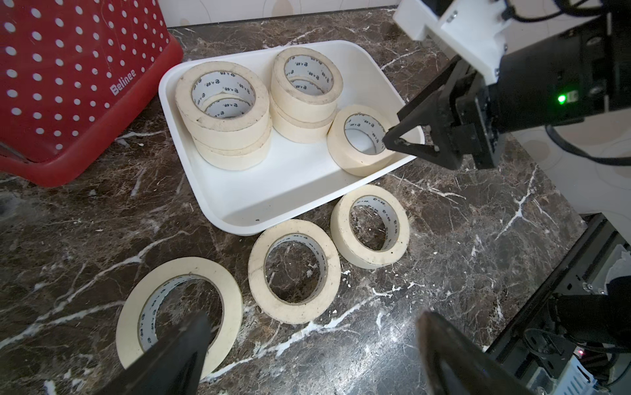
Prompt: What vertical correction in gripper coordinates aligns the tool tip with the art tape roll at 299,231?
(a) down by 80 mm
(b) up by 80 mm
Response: a

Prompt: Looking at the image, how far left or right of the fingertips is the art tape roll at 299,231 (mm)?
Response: Left by 18 mm.

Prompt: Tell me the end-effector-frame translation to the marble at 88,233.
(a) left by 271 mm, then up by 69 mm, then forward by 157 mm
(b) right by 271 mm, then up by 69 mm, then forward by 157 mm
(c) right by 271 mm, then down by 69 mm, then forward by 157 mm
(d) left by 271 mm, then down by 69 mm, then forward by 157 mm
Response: d

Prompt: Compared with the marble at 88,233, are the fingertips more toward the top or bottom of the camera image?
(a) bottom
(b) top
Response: a

